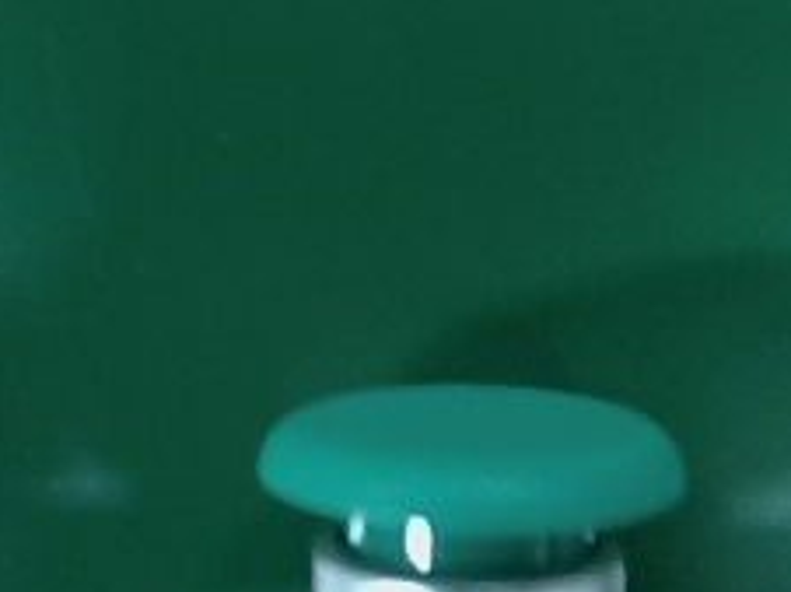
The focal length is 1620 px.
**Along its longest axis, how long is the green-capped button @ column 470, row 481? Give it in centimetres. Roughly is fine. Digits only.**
4

